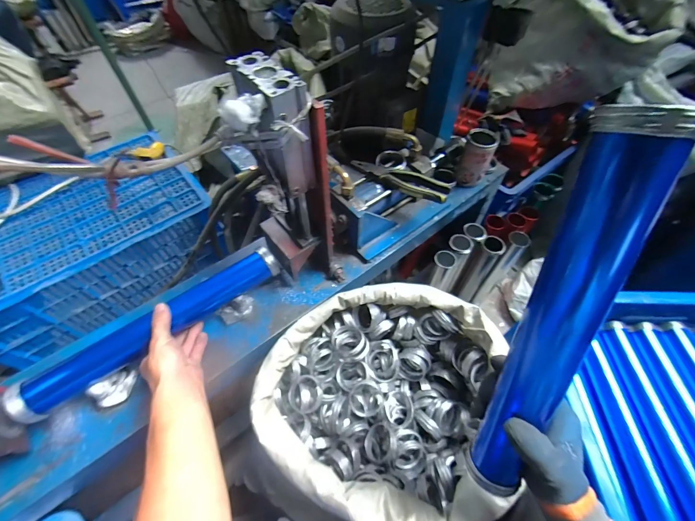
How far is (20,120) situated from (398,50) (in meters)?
0.901

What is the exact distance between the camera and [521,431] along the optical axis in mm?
265

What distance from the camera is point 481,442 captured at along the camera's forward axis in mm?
323

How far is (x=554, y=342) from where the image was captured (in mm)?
265

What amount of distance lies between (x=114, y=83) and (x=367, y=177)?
177.9 centimetres

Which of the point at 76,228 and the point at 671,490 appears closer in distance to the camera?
the point at 671,490

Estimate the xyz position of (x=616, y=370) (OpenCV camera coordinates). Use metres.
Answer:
(0.487, 0.199, 0.550)

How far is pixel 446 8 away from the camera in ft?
1.788

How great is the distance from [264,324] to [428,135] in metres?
0.563

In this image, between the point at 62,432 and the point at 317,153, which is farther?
the point at 62,432

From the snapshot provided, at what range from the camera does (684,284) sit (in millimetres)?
878

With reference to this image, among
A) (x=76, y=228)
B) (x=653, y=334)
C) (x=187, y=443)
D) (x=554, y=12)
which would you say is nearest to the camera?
(x=187, y=443)

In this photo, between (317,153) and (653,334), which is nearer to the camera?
(317,153)

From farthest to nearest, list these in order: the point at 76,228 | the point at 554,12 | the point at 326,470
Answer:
the point at 76,228, the point at 554,12, the point at 326,470

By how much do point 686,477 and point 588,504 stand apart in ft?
1.167

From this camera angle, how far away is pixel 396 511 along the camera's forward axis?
15.11 inches

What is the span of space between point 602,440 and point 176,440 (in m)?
0.624

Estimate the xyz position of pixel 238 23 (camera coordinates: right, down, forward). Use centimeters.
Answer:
(-69.9, -152.2, 195.4)

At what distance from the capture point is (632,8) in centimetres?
79.8

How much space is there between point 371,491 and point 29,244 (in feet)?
3.155

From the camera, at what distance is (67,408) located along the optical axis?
44.2 cm

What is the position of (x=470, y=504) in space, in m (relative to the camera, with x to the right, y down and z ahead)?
(0.152, 0.303, 0.378)

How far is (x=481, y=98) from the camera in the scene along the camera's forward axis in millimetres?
874
